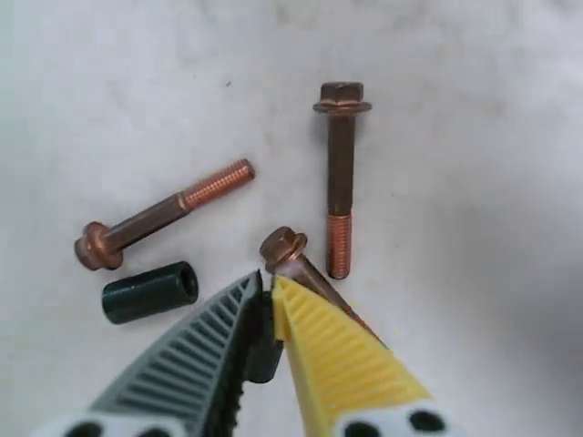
In the real world, how wide is the loose black sleeve?
=> About 18 millimetres.
What's the real length of the loose black sleeve, longest dimension?
=> Roughly 41 millimetres.
